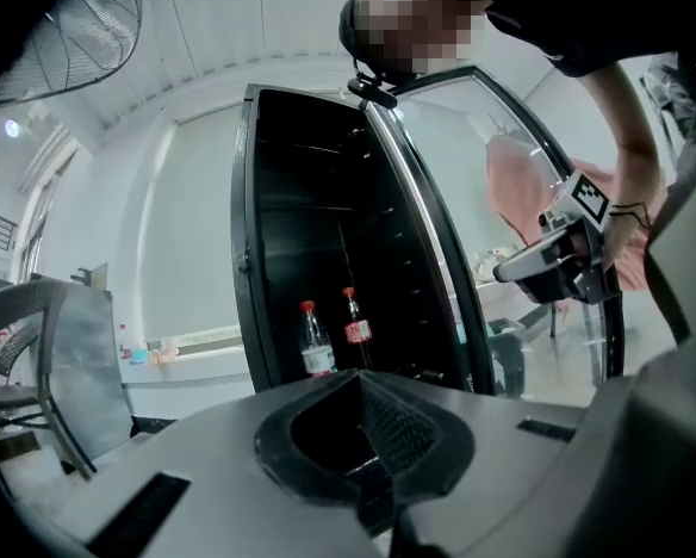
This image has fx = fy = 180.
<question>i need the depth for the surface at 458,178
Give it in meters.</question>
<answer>1.309 meters.</answer>
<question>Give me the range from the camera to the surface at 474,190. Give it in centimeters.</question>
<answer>131.6 centimeters.</answer>
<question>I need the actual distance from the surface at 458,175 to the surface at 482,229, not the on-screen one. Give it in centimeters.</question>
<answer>53.6 centimeters.</answer>
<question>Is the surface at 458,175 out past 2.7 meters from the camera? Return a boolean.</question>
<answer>False</answer>
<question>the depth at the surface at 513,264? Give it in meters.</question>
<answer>0.175 meters.</answer>
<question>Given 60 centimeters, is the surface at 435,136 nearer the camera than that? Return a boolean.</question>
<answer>False</answer>
